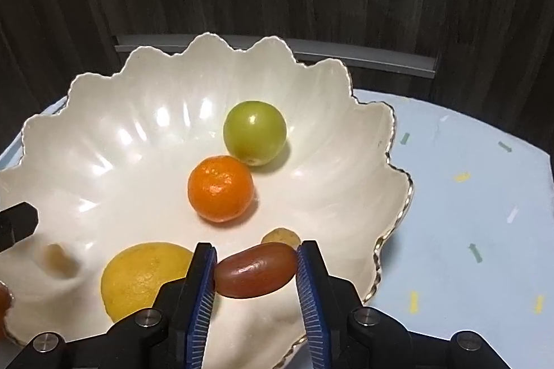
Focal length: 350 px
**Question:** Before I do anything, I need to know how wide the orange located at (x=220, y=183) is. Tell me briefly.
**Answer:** The orange located at (x=220, y=183) has a width of 43 mm.

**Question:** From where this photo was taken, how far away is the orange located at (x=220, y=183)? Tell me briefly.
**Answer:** Seen from the camera, the orange located at (x=220, y=183) lies at a depth of 221 mm.

